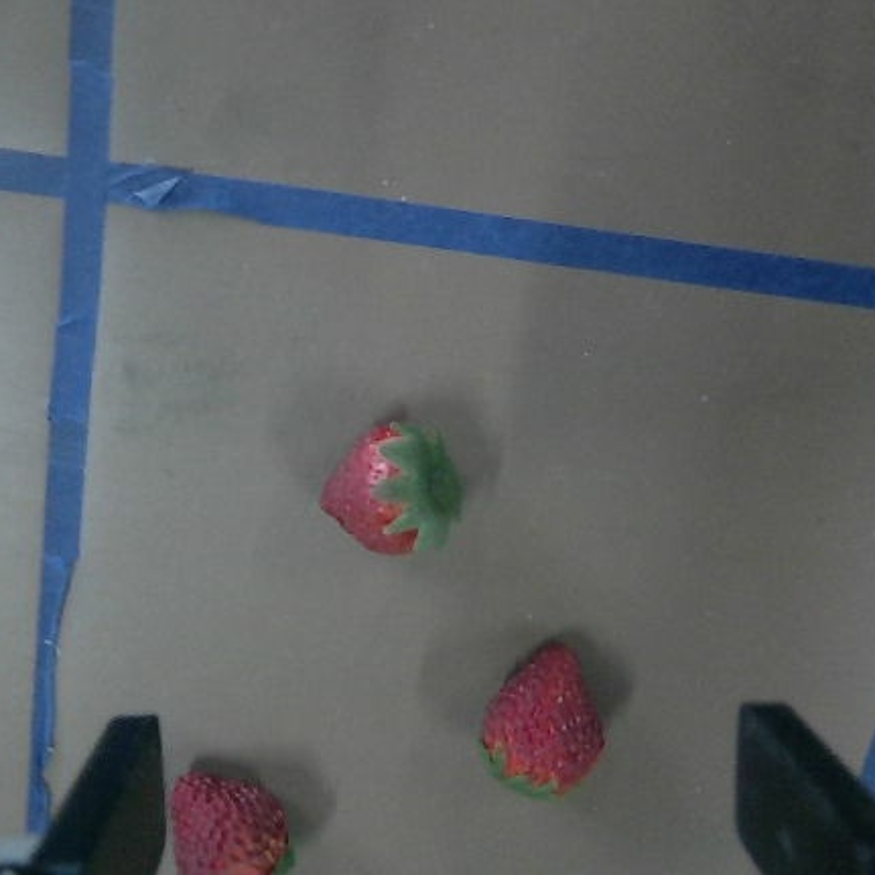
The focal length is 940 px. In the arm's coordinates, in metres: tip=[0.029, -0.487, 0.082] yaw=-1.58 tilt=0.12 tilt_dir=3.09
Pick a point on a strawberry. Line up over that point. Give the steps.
Strawberry: at (394, 494)
Going straight down, the gripper lands at: (422, 529)
Error right in the image ~ -0.007 m
Error up in the image ~ 0.021 m
Image right, in the arm's axes = (cos(yaw), sin(yaw)) = (cos(-1.58), sin(-1.58)) = (-0.009, -1.000)
Image up, in the arm's axes = (-sin(yaw), cos(yaw)) = (1.000, -0.009)
Move = error right * image right + error up * image up = -0.007 * (-0.009, -1.000) + 0.021 * (1.000, -0.009) = (0.021, 0.007) m
New position = tip + move = (0.029, -0.487) + (0.021, 0.007) = (0.050, -0.480) m
Distance to move = sqrt(0.021**2 + 0.007**2) = 0.022 m
Lined up before the move (within 0.02 m)? 0.022 >= 0.02, so no
